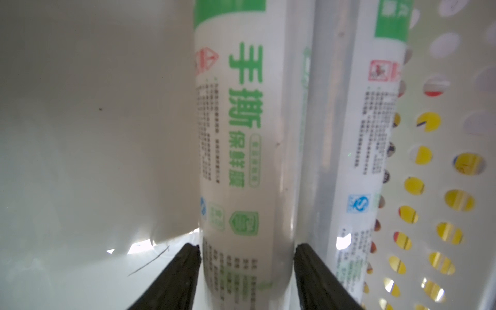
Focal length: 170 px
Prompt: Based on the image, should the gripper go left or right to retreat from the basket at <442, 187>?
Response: Left.

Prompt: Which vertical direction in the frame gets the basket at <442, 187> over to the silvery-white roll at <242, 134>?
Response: Up.

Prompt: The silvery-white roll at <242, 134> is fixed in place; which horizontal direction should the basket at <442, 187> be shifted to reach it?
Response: Left.

